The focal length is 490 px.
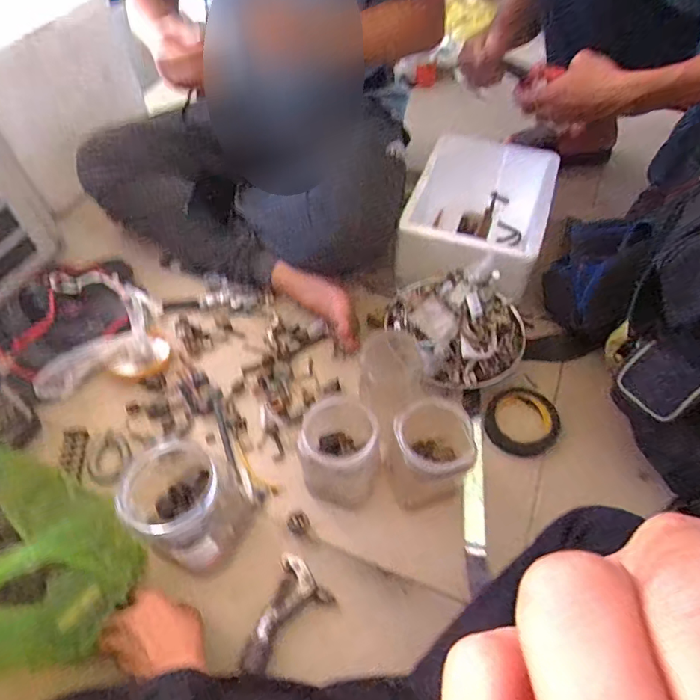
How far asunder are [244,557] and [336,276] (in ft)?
1.584

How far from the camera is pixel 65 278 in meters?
0.842

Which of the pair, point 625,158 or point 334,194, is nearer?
point 334,194

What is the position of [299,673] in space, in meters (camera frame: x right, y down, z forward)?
(-0.058, 0.369, 0.558)

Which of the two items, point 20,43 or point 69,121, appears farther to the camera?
point 69,121

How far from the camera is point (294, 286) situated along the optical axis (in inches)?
32.83

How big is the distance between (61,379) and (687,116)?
3.757 feet

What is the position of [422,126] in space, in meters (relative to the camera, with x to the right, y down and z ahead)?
(0.167, -0.516, 1.131)

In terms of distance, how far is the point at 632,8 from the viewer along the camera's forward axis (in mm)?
851

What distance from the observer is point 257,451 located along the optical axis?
72.2 centimetres

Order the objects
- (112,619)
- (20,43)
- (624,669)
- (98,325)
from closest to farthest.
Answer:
1. (624,669)
2. (112,619)
3. (98,325)
4. (20,43)

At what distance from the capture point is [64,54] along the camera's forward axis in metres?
0.988

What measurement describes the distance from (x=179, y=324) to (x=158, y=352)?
67 mm

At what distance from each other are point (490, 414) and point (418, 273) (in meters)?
0.280

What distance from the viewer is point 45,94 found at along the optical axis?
0.955 meters

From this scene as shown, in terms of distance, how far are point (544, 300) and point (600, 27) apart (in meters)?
0.566

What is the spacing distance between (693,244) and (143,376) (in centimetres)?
75.1

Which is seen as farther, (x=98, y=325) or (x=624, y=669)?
(x=98, y=325)

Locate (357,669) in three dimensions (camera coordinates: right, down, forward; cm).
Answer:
(0.8, 37.8, 58.0)

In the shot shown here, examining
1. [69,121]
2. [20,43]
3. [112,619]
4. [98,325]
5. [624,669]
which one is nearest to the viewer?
[624,669]

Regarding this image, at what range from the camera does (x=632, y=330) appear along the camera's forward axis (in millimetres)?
681

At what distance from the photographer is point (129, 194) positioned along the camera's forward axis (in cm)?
87.9

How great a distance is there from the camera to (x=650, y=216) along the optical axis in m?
0.762
